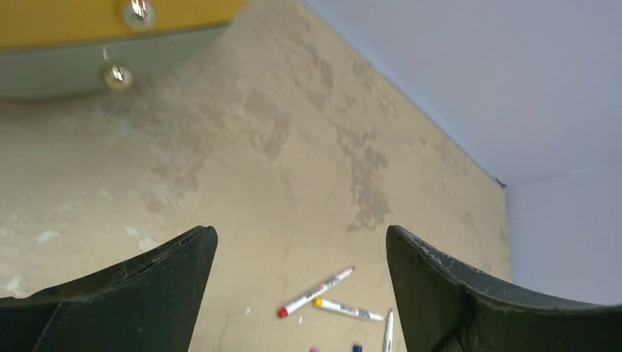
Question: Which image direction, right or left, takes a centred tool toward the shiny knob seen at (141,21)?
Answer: Left.

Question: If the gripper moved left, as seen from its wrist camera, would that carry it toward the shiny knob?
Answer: Yes.

